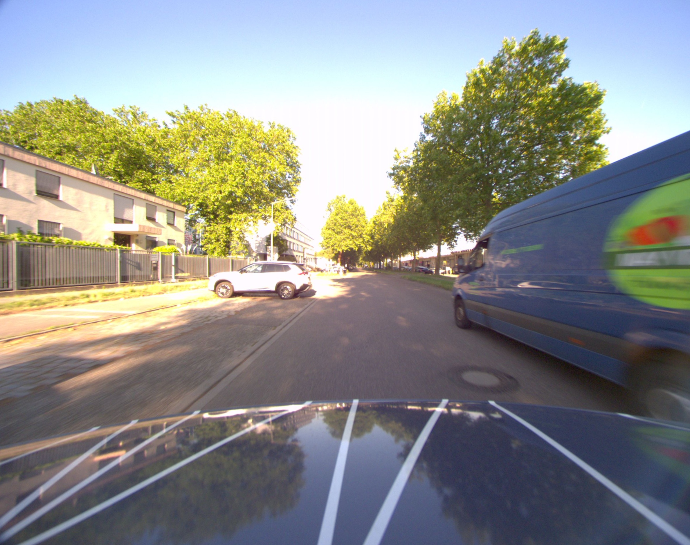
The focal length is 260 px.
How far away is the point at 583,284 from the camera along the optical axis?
8.90 feet

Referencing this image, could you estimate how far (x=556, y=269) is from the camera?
10.3 ft

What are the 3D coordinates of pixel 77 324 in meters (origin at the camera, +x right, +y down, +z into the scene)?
(-6.64, 1.30, 6.90)

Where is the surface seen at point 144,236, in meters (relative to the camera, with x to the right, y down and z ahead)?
(-16.52, -2.96, 22.54)

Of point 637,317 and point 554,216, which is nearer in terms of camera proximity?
point 637,317

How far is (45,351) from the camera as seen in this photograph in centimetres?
519

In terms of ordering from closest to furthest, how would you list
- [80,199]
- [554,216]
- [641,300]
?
[641,300] < [554,216] < [80,199]

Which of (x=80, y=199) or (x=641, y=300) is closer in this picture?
(x=641, y=300)

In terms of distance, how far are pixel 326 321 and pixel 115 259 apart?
524 inches

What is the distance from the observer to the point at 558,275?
3075mm

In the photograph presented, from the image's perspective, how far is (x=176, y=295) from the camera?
13.1m

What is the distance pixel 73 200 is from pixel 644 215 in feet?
81.4

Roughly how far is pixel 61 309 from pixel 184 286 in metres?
7.68

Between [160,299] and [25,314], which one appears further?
[160,299]

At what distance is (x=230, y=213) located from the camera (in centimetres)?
3141

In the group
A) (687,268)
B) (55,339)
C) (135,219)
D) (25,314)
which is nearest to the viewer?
(687,268)

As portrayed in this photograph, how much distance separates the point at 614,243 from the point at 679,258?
57cm

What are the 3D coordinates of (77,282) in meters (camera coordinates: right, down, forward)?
(-12.63, 0.47, 13.11)

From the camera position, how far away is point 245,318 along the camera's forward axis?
8.44 metres

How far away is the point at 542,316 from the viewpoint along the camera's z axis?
10.7 ft

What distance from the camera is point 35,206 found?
49.9 feet

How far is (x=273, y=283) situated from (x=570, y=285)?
34.7ft

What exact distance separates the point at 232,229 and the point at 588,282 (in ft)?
94.8
